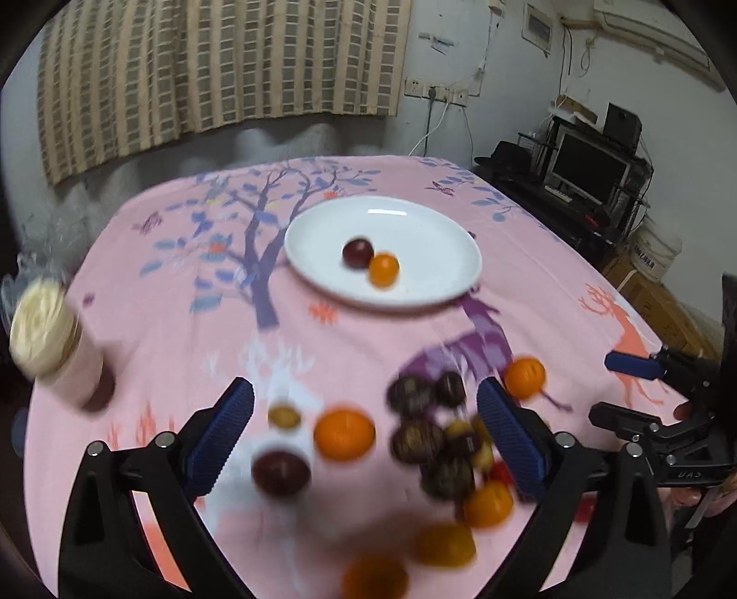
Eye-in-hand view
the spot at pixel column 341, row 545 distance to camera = 141mm.
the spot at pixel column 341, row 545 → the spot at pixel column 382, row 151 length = 1262mm.
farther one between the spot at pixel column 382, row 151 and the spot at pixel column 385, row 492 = The spot at pixel column 382, row 151.
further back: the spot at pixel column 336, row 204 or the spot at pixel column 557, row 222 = The spot at pixel column 557, row 222.
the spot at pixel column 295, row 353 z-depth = 257mm.
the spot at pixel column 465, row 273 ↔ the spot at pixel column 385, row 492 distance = 268mm.
